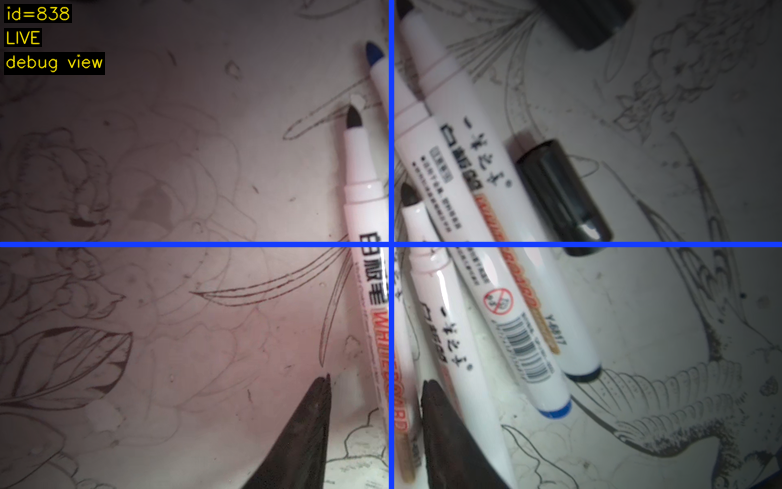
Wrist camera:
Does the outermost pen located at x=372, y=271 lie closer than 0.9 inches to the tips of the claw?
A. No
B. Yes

A. No

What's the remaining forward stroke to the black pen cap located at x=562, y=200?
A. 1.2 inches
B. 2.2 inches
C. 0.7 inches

C. 0.7 inches

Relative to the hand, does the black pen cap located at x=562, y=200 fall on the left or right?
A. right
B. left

A. right

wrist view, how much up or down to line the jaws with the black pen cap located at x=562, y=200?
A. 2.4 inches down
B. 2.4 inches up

B. 2.4 inches up

